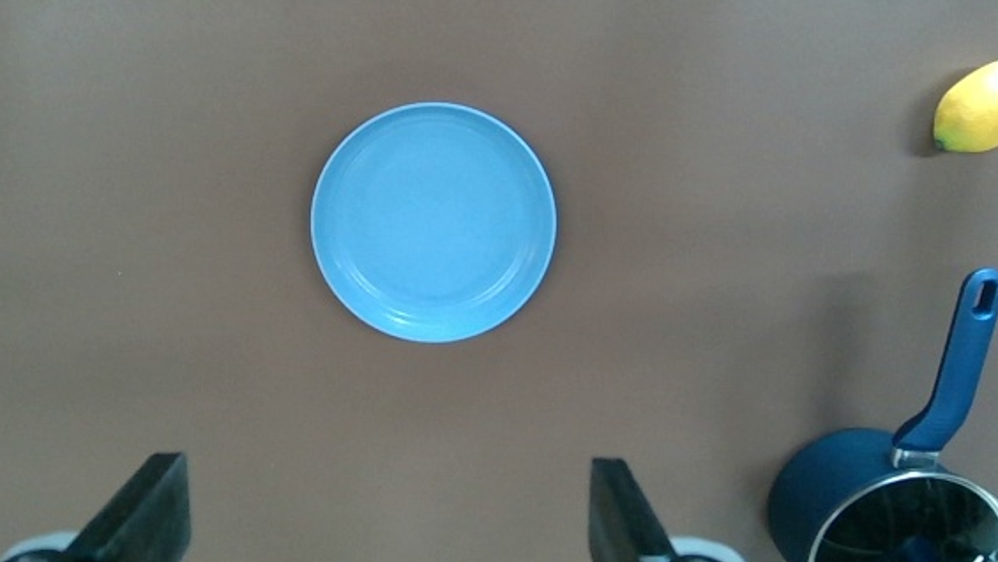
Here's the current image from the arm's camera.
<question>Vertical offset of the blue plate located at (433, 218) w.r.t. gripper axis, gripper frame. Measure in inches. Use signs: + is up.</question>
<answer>+0.7</answer>
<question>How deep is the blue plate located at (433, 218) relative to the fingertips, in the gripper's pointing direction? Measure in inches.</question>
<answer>16.5</answer>
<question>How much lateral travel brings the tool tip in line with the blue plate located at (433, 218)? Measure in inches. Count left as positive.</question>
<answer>-0.3</answer>
